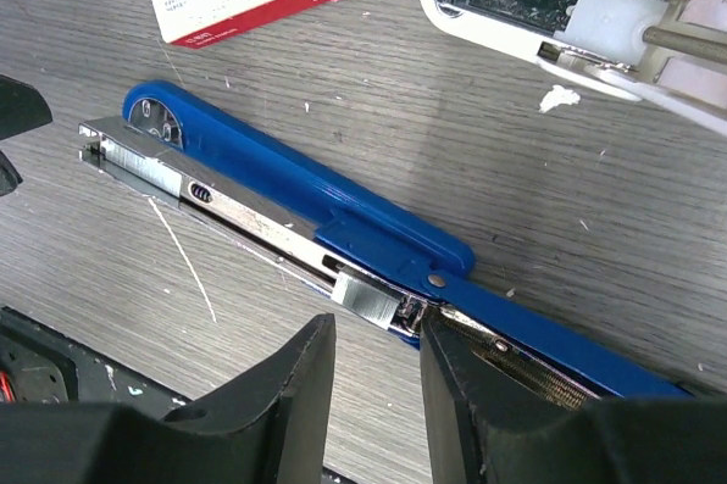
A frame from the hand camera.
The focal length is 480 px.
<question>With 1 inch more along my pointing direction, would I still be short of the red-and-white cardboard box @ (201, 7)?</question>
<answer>yes</answer>
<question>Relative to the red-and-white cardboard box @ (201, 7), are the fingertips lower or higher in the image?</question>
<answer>The fingertips are lower in the image.</answer>
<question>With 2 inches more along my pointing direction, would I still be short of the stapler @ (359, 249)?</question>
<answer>no</answer>
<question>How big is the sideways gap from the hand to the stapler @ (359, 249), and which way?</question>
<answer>Just about 0.2 inches to the left.</answer>
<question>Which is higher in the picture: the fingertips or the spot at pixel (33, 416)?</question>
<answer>In the picture, the fingertips appear higher than the spot at pixel (33, 416).</answer>
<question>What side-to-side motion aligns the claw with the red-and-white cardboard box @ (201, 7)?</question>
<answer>Close to 2.1 inches to the left.</answer>
